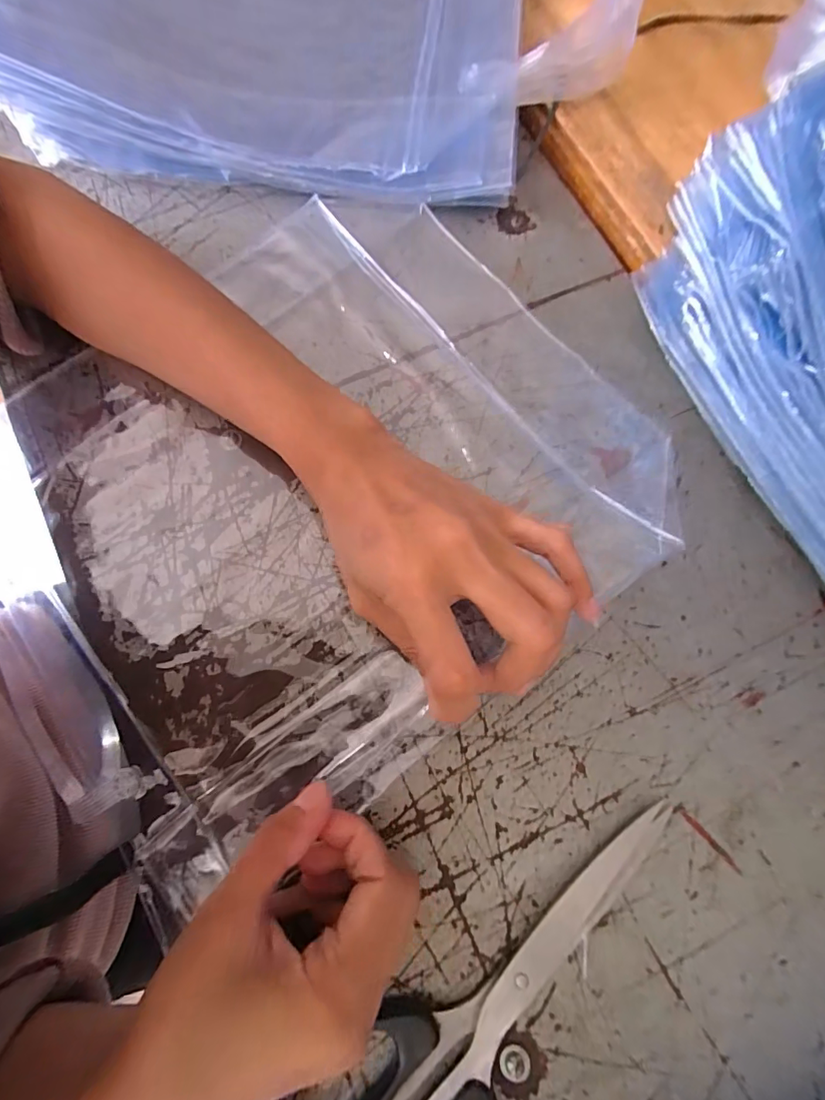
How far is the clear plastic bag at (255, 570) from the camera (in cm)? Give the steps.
Edge pixels: (136, 850), (676, 503)
Actual size ≈ 32.8 cm
Size in pixels = sqrt((676 - 136)^2 + (850 - 503)^2) = 642 px
Focal length ≈ 460 px
Distance from the camera = focal length * actual size / size in pixels = 460 * 32.8 / 642 = 23.5 cm
